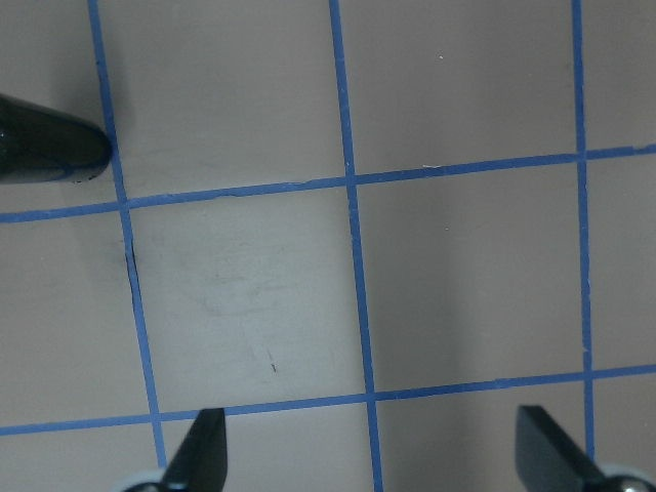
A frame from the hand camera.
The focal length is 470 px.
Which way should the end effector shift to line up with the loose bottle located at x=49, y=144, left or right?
Left.
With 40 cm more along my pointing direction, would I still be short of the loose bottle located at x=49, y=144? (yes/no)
No.
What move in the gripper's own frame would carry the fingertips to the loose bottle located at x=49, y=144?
24.3 cm to the left / 11.8 cm up / 24.1 cm forward.
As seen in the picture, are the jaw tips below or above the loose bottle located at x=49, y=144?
Below.
